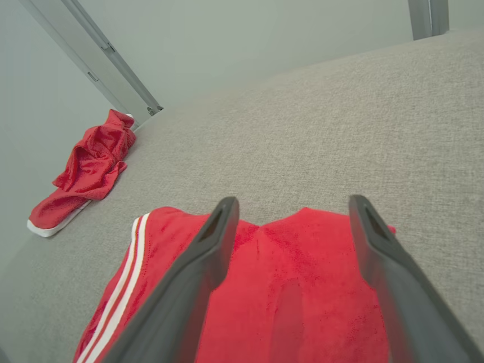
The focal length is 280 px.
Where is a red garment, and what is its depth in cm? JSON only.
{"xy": [84, 182], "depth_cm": 39.5}
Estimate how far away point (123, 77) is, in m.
1.03
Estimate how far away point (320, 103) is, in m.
0.29
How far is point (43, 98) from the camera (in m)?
0.83
